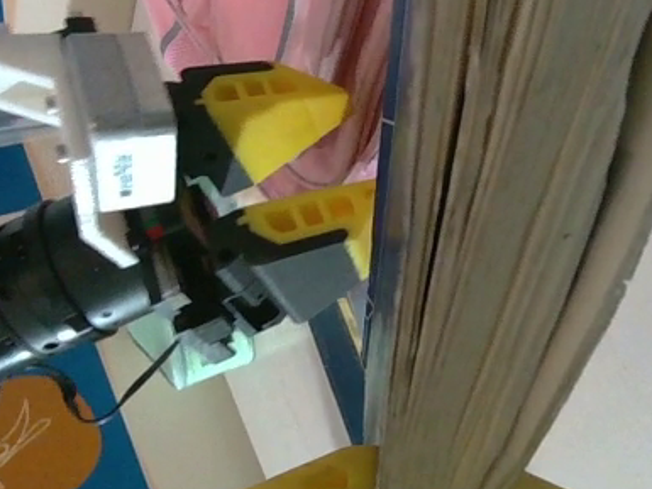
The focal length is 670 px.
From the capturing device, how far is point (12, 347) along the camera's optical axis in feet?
0.881

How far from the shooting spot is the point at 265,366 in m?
0.752

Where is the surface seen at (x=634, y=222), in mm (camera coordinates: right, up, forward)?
(29, 2, 60)

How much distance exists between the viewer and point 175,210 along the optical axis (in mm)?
254

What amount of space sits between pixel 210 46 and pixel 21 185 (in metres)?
0.602

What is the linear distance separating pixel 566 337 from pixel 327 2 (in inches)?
10.57

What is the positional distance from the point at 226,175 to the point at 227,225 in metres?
0.060

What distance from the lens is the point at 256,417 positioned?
841 millimetres

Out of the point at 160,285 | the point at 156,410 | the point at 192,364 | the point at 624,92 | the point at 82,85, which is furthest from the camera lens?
the point at 156,410

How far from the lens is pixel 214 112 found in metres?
0.273

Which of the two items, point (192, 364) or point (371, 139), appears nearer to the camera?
point (371, 139)

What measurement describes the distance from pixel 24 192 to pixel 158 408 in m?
0.347

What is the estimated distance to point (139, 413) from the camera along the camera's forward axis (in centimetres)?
89.7

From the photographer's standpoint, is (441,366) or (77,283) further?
(77,283)

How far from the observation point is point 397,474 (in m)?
0.065

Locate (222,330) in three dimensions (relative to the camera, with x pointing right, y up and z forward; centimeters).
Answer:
(-4.0, -3.4, 26.6)

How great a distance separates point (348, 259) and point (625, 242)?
0.642 feet

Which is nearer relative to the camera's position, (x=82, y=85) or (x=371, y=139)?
(x=82, y=85)

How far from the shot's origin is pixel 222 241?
0.242 meters

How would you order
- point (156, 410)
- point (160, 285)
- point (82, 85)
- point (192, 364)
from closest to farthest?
point (82, 85), point (160, 285), point (192, 364), point (156, 410)

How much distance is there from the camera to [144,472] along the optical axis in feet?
2.879

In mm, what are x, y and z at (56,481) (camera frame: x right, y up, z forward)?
(-325, -288, 843)

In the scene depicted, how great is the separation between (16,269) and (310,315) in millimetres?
112
